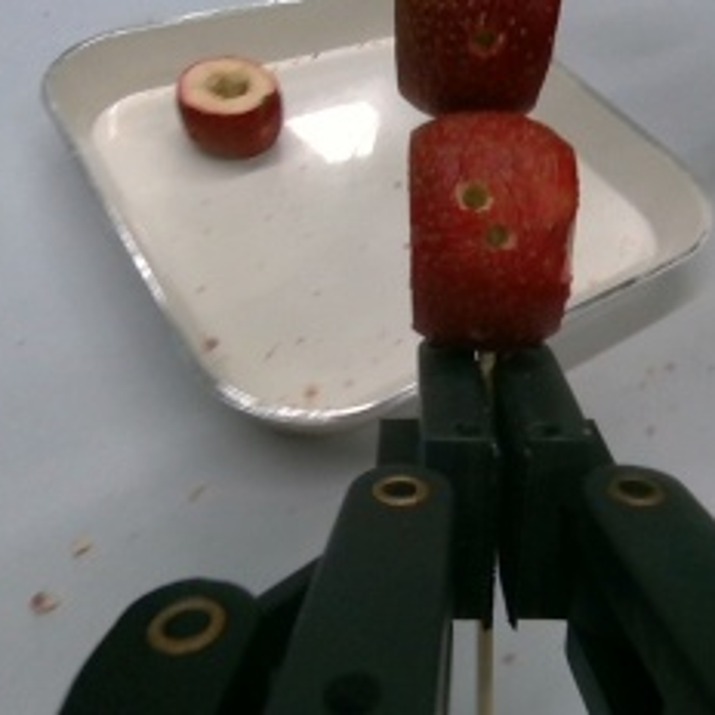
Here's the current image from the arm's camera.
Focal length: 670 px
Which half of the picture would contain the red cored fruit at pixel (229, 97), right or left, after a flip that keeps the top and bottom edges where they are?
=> Right
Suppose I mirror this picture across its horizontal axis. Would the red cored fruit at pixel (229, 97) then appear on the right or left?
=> Left
